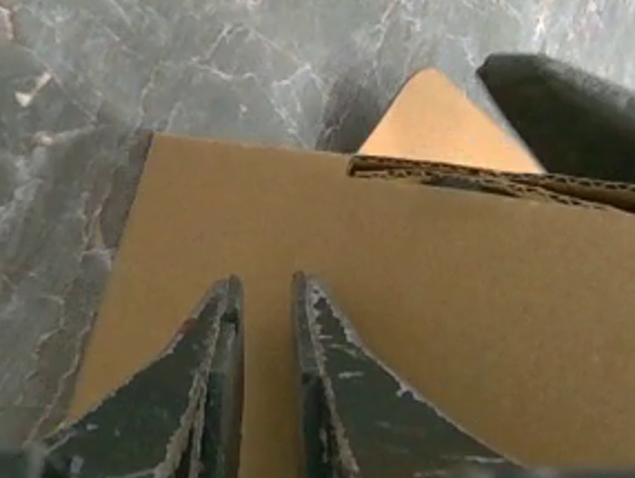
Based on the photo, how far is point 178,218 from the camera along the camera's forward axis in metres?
0.189

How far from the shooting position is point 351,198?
0.169 meters

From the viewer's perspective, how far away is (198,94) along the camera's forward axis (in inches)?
8.22

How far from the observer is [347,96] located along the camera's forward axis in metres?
0.260

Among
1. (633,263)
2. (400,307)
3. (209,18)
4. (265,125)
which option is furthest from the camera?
(265,125)

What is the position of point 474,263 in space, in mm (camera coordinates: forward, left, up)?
(152, -27, -4)

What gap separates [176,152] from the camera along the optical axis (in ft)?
0.633

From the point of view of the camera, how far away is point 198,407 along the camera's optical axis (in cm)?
9.0

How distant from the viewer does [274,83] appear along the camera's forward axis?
0.758ft

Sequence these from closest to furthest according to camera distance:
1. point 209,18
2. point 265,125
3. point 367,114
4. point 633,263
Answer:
point 633,263 → point 209,18 → point 265,125 → point 367,114

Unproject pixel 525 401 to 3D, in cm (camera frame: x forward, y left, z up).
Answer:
(14.3, -3.3, -2.6)

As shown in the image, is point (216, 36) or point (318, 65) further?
point (318, 65)

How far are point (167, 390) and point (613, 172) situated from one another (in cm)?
10.6

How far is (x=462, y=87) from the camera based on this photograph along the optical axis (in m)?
0.318

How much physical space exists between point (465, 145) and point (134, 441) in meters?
0.253

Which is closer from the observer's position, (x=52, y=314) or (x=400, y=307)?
(x=400, y=307)

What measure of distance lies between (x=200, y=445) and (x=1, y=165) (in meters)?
0.102

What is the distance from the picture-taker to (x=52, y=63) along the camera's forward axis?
0.173 meters

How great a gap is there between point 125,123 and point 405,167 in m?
0.065

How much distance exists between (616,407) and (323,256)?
6.0 cm

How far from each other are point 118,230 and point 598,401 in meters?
0.109

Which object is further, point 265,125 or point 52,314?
point 265,125

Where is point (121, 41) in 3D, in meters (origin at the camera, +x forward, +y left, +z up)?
(0.186, 0.043, 0.043)
